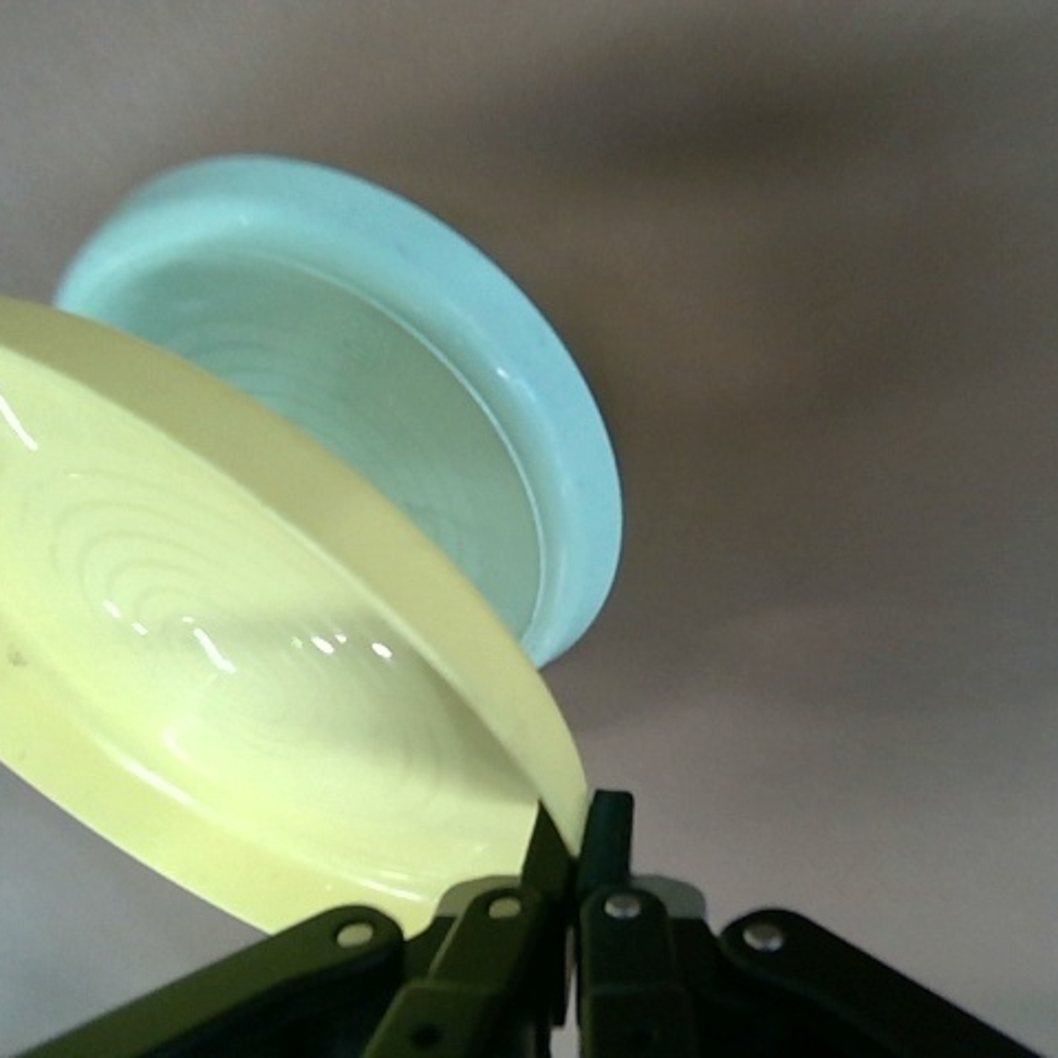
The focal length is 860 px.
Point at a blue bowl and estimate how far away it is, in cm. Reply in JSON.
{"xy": [380, 422], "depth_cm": 21.1}
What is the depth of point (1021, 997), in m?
0.308
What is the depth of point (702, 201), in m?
0.192
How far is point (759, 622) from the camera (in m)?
0.252
